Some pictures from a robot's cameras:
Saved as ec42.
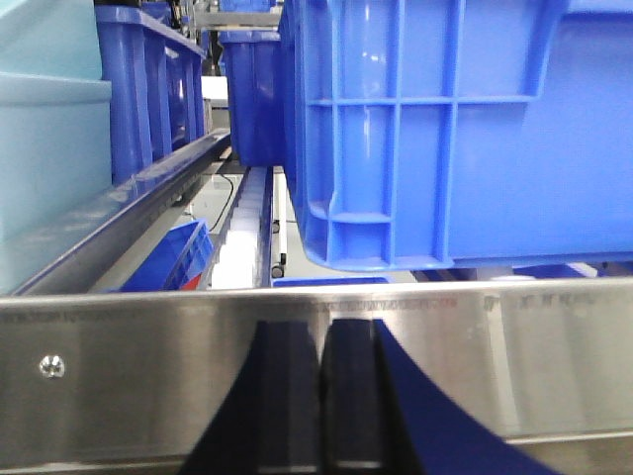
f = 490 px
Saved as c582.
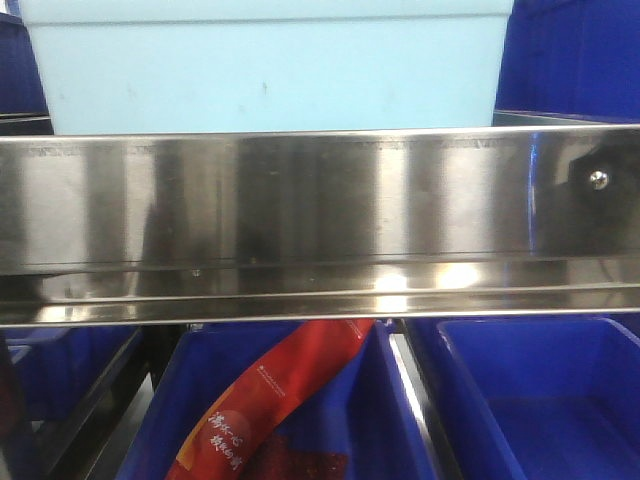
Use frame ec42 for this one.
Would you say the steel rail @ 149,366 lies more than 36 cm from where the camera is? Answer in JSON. {"result": false}
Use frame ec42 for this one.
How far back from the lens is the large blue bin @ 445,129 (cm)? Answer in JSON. {"result_cm": 24.1}
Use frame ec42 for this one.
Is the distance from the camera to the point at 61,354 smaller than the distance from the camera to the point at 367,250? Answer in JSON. {"result": true}
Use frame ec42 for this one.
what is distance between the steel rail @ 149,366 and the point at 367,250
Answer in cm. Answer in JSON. {"result_cm": 11.9}
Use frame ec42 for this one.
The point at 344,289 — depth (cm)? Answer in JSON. {"result_cm": 20.6}
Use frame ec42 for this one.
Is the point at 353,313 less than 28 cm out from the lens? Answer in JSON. {"result": true}
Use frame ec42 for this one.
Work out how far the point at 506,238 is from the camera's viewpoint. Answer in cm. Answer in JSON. {"result_cm": 26.4}
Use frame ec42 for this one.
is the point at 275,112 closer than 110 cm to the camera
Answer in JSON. {"result": true}
